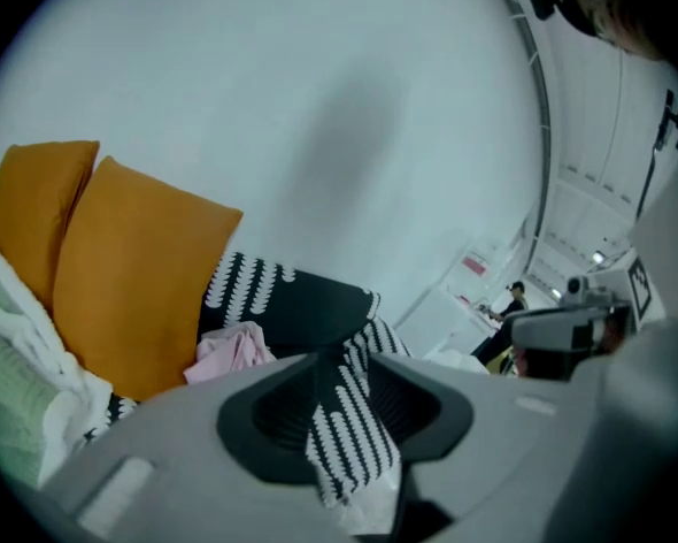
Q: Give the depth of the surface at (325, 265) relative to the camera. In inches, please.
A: 26.6 inches
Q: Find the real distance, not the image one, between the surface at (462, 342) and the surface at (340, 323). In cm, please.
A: 158.6 centimeters
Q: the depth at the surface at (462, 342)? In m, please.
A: 1.541 meters
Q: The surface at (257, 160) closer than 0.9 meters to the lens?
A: yes
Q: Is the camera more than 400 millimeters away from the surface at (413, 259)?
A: yes
